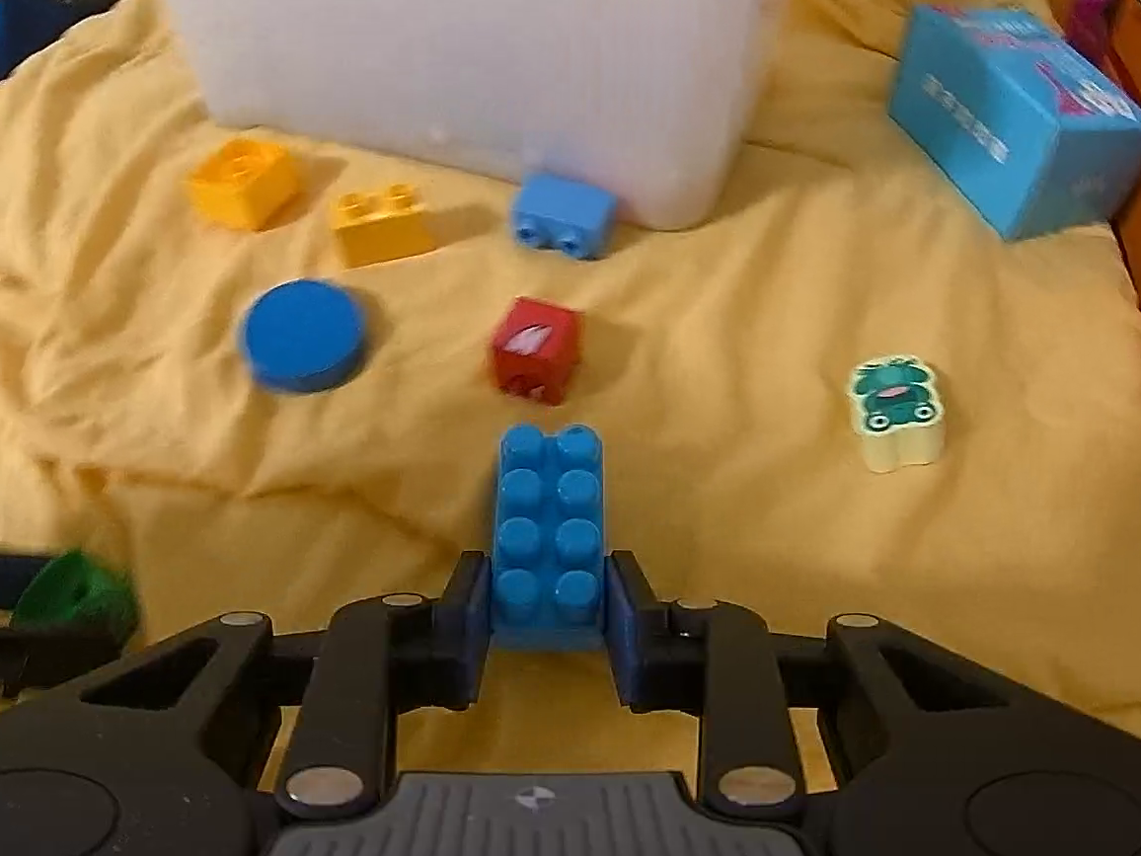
In the photo, does the long blue studded brick at (546, 601) lie right or left of the small orange plastic brick at (245, 183)?
Right
Against the small orange plastic brick at (245, 183), is the long blue studded brick at (546, 601) farther from or nearer to the camera? Reply farther or closer.
Closer
Is the long blue studded brick at (546, 601) wider than a width of 4 centimeters? Answer yes or no.
No
Does sliding the yellow cloth at (14, 335) across to the long blue studded brick at (546, 601) bring it closer to the camera or take it farther from the camera?
Closer
